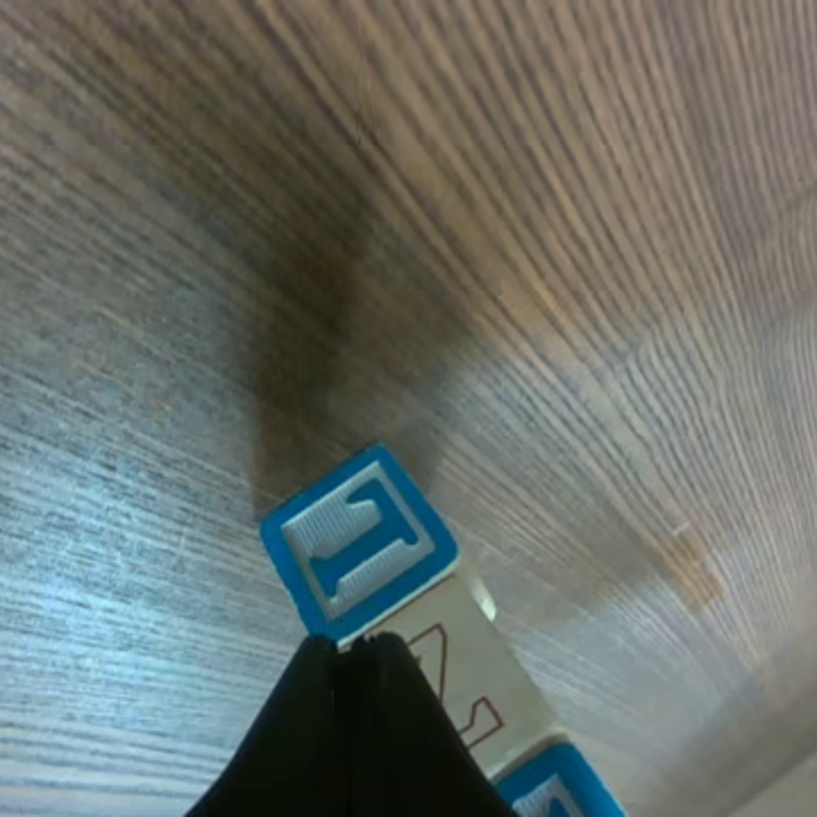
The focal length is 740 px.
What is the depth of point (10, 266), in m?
0.09
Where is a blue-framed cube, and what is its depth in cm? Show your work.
Location: (359, 541)
Edge pixels: (289, 589), (423, 500)
Apparent size = √((423 − 289)² + (589 − 500)²) = 161 px
Physical size ≈ 2.8 cm
Distance from the camera = focal length × physical size ÷ apparent size = 740 × 2.8 ÷ 161 = 12.9 cm
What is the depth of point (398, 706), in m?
0.07
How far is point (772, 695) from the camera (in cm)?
50.0
